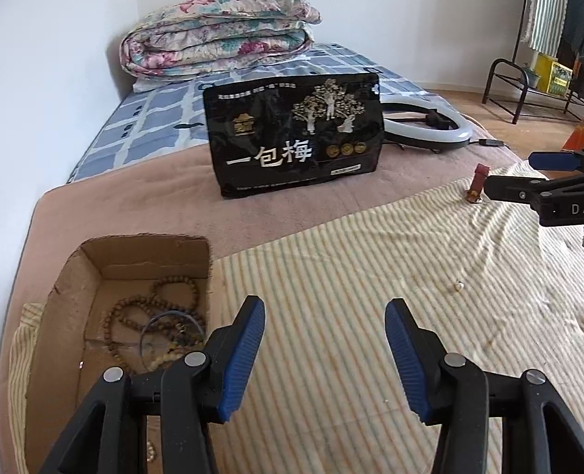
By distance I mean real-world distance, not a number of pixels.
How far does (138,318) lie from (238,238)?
14.8cm

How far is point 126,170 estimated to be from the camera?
17.78 inches

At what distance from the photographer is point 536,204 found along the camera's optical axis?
0.401 feet

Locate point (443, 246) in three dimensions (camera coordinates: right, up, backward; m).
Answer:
(0.178, -0.012, -0.306)

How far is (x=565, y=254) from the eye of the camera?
10.81 inches

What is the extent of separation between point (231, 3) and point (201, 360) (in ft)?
3.48

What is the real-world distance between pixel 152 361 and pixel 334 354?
0.544ft

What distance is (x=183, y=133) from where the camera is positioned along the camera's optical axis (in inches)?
21.88

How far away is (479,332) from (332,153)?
0.933 ft

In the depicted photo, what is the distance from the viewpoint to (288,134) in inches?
13.96

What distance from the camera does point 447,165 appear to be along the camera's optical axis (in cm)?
42.6

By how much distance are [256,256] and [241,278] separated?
3.1 cm

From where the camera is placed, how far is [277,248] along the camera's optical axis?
1.044 ft

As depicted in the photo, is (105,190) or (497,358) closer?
(497,358)

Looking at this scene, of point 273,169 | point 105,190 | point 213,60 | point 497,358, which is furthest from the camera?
point 213,60

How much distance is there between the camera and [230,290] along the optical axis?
285 mm

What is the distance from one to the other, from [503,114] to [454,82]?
44.9cm

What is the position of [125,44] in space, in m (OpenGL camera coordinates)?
(-0.590, 0.638, -0.689)

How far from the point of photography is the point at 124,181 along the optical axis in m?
0.43

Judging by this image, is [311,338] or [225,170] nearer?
[311,338]

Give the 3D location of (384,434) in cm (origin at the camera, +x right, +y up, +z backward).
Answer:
(6.8, -15.9, -18.1)

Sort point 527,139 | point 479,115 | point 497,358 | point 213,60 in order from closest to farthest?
point 497,358, point 213,60, point 527,139, point 479,115

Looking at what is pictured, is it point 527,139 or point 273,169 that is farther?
point 527,139
